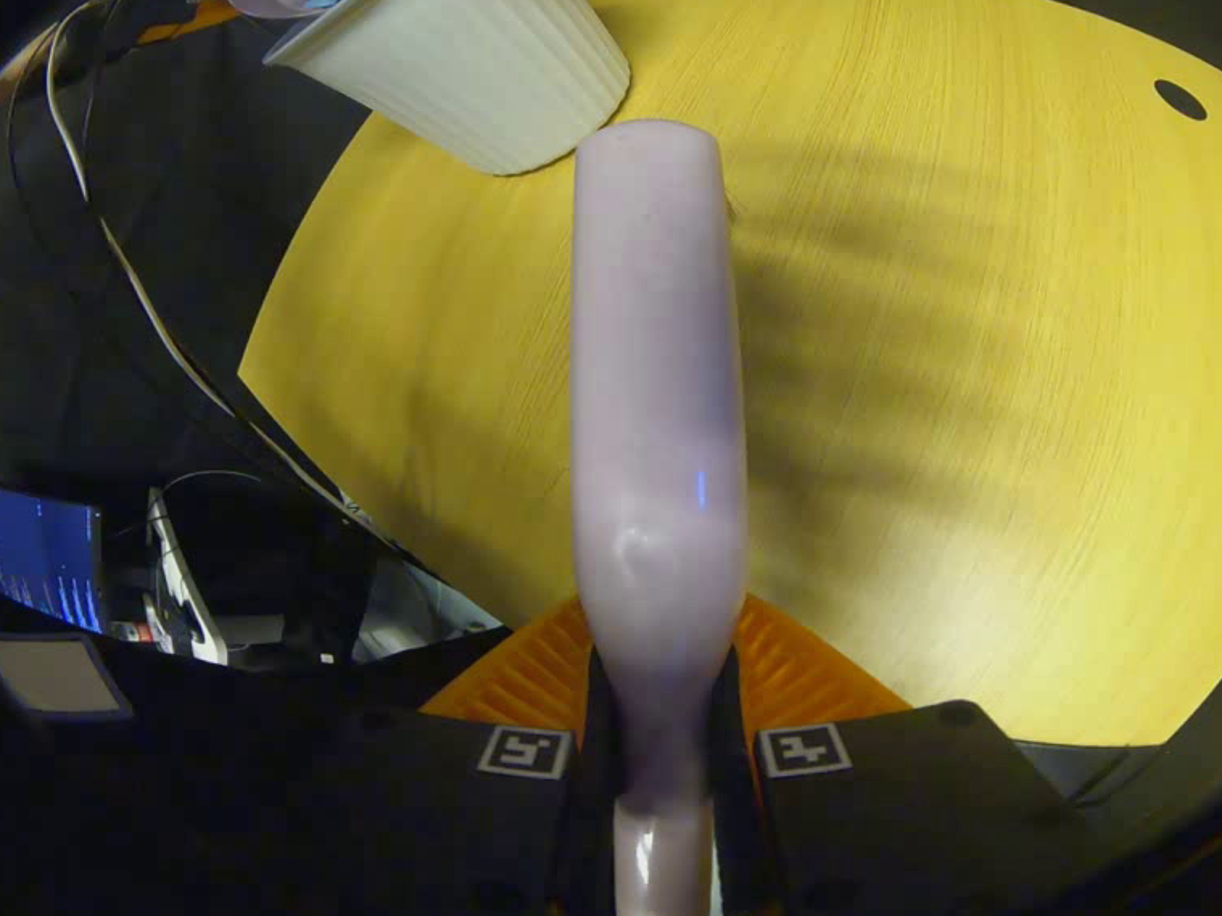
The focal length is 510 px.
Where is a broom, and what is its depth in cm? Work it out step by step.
Location: (656, 448)
Opposite edges: (574, 543), (748, 538)
Span in the image = sqrt((748 - 574)^2 + (543 - 538)^2) = 174 px
Real span ≈ 3.3 cm
Depth = focal length * real span / span in the image = 510 * 3.3 / 174 = 9.7 cm
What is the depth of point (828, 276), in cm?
24.7
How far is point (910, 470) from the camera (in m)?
0.220
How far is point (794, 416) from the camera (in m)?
0.246
